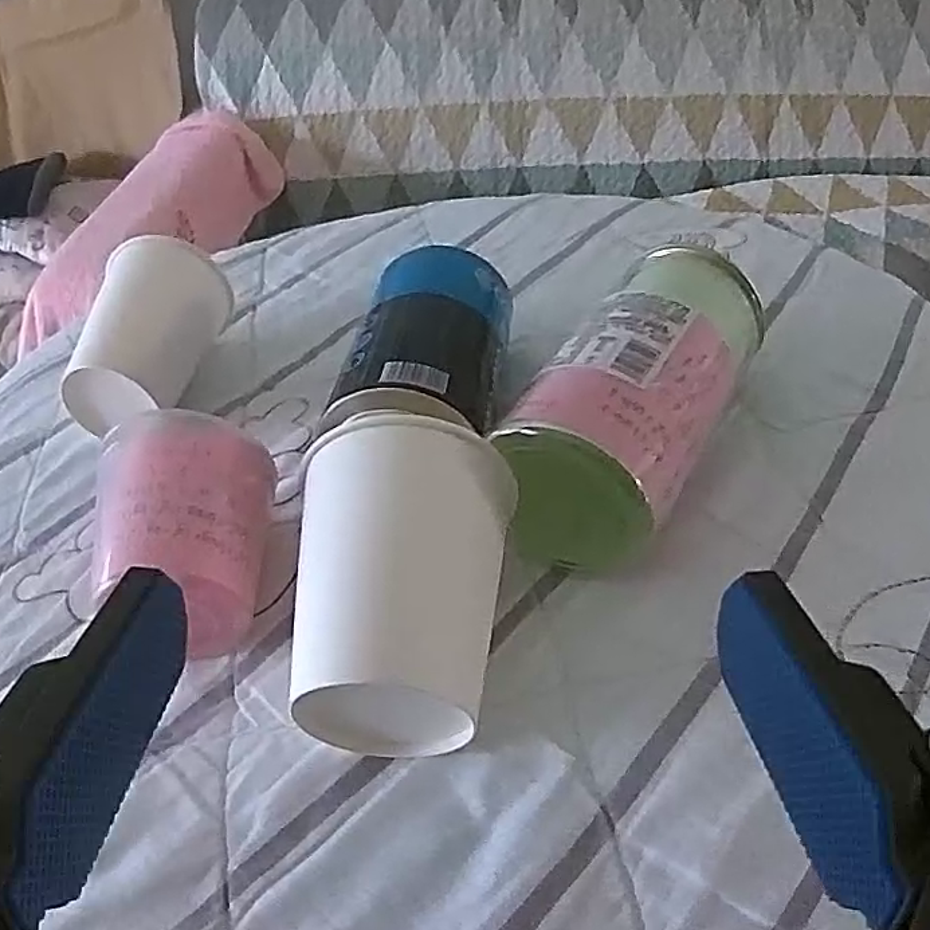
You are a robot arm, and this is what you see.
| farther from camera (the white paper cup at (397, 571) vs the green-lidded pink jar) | the green-lidded pink jar |
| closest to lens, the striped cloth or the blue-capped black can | the striped cloth |
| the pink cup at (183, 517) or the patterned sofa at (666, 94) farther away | the patterned sofa |
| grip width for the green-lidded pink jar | 0.061 meters |
